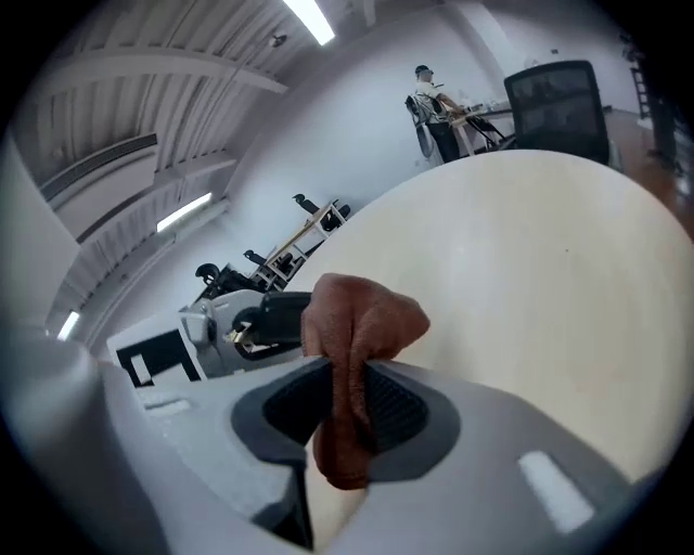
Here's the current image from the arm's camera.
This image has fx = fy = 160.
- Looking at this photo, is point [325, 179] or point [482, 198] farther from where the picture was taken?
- point [325, 179]
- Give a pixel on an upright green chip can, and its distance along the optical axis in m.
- I'd need a view that shows the upright green chip can, and this one doesn't.
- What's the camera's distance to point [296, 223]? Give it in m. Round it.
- 3.6 meters
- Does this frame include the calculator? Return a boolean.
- false
